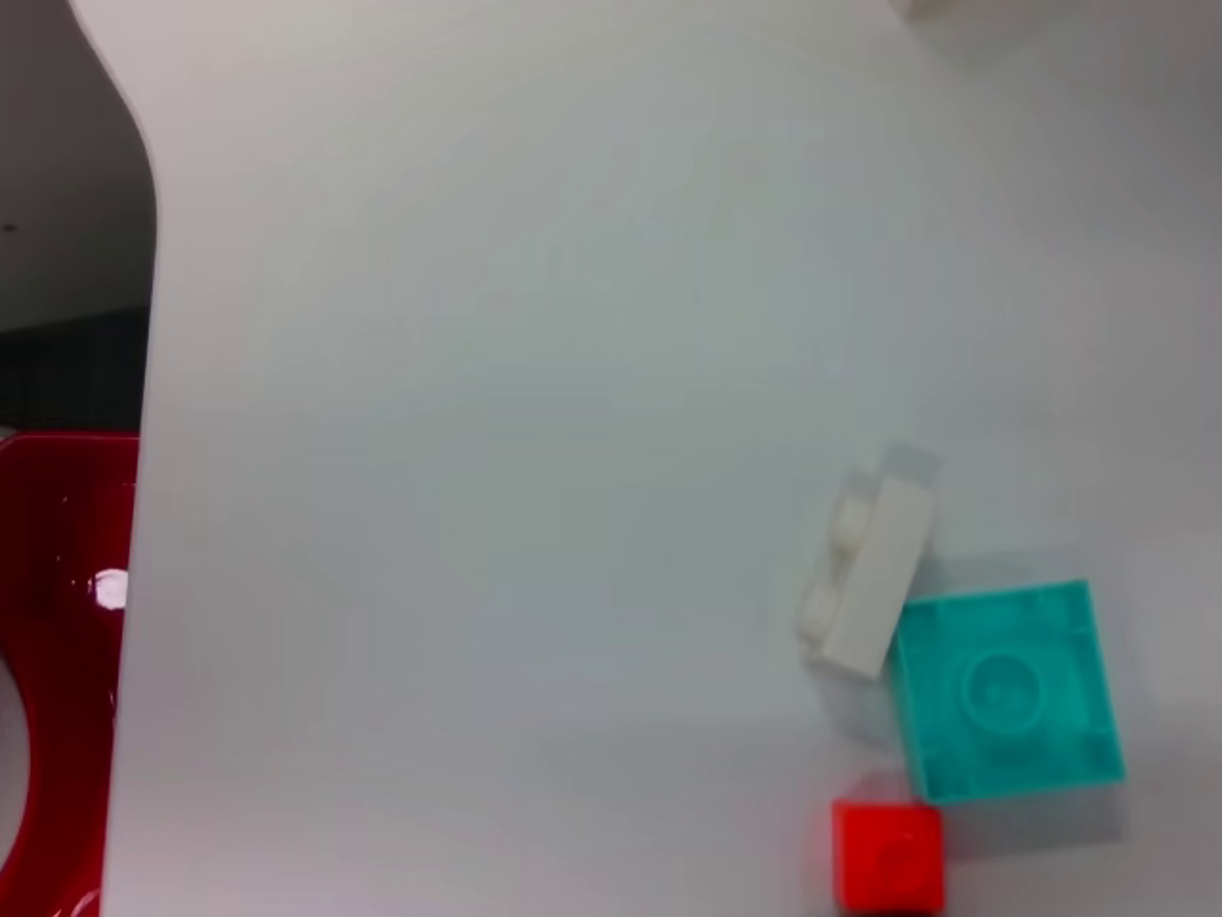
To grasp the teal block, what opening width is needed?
Best guess: 3.3 centimetres.
